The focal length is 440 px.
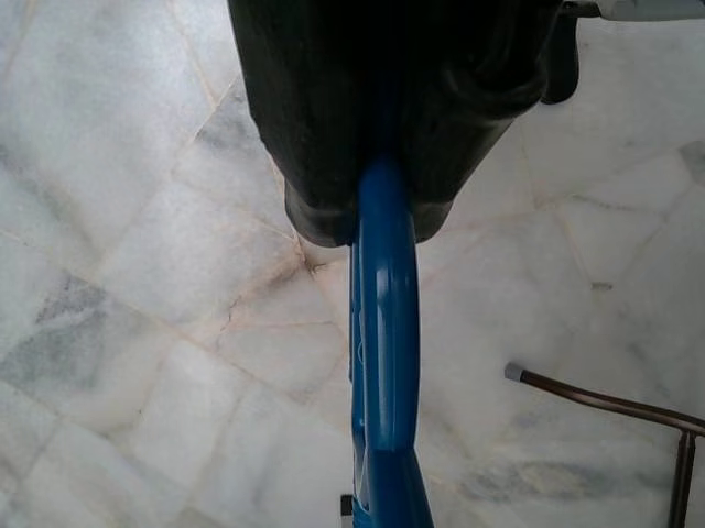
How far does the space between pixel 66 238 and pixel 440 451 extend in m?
0.69

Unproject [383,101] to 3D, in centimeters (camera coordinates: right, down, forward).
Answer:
(0.5, -2.4, 6.3)

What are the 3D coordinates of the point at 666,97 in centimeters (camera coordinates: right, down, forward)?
(44.2, -23.7, 60.6)

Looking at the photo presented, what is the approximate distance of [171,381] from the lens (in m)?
0.71

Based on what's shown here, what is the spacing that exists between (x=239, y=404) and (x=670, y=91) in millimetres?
798

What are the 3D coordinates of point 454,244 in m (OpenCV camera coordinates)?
(0.154, -0.033, 0.658)

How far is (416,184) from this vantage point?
7.1 cm

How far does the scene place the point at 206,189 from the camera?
2.159 feet

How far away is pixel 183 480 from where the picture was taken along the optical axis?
29.31 inches

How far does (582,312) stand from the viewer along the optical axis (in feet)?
2.18

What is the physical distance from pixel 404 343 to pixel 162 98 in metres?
0.68

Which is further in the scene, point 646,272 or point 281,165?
point 646,272

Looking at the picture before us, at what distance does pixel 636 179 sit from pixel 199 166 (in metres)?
0.64

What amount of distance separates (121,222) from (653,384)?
86.6 centimetres

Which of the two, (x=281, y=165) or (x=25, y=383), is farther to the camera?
(x=25, y=383)

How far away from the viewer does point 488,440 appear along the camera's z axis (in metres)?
0.71

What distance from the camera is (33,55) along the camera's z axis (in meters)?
0.63

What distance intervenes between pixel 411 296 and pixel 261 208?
2.040 ft

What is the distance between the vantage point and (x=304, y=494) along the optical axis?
0.75 metres

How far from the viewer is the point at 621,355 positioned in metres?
0.67
